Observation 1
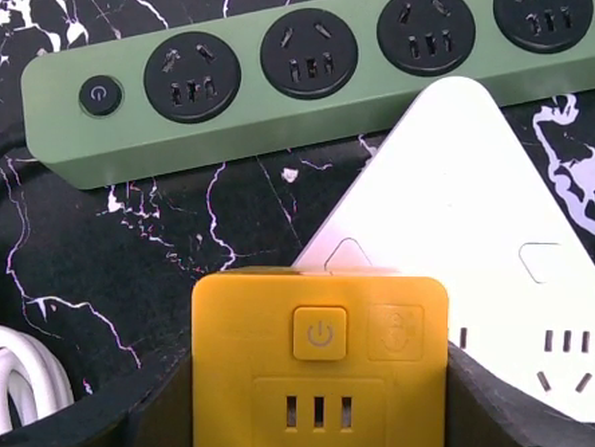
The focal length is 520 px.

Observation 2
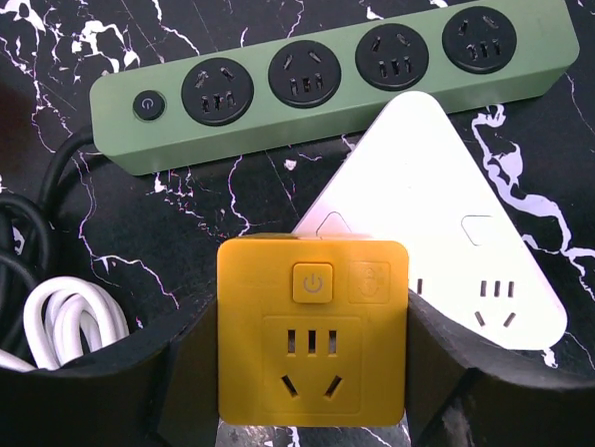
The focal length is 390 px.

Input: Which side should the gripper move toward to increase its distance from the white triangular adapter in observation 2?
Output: left
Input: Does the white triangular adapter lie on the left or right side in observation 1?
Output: right
